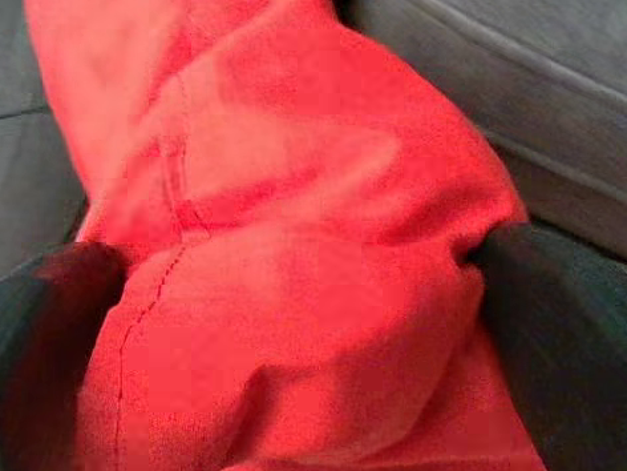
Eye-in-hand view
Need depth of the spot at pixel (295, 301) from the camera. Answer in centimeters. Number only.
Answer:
7.2
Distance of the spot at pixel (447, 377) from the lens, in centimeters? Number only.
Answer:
8.9
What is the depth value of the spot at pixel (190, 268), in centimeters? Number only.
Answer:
7.9
